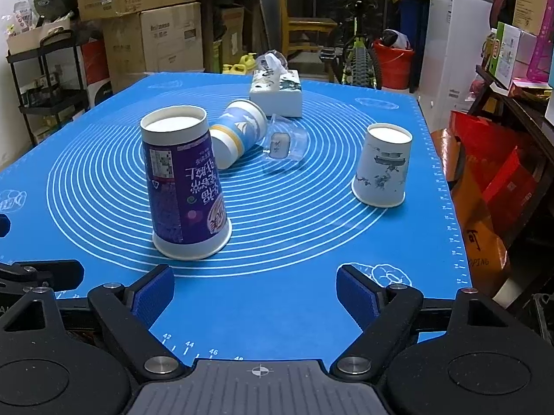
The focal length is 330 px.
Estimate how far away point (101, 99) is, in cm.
130.6
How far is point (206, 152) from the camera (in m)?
0.26
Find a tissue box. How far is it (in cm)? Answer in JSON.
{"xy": [281, 98], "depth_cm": 53.2}
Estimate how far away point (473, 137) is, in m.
0.94
